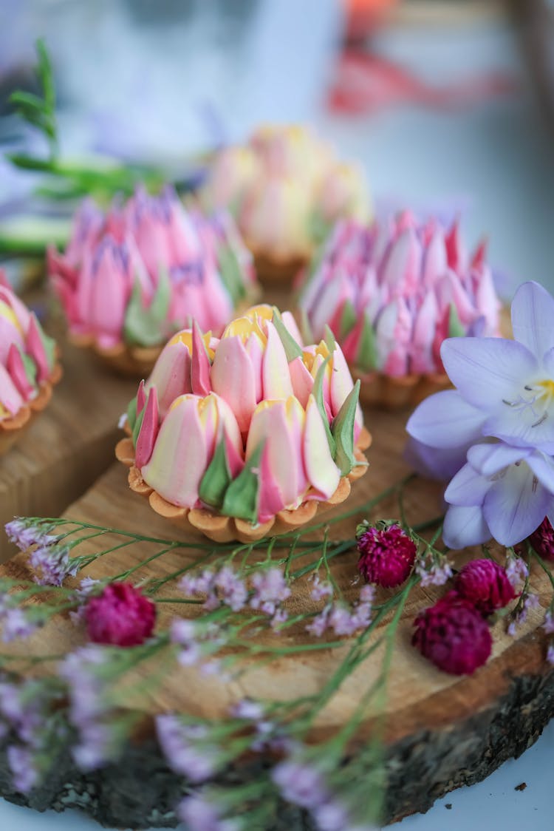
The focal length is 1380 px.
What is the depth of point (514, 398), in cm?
40.6
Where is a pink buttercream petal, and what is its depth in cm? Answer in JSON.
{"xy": [281, 446], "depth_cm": 38.8}
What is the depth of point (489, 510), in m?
0.405
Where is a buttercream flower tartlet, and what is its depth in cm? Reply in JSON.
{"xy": [246, 429], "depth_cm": 40.4}
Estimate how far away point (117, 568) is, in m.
0.417
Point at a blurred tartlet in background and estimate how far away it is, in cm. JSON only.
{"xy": [148, 276], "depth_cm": 48.5}
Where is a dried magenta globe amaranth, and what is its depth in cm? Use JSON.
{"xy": [453, 635], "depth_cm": 37.7}
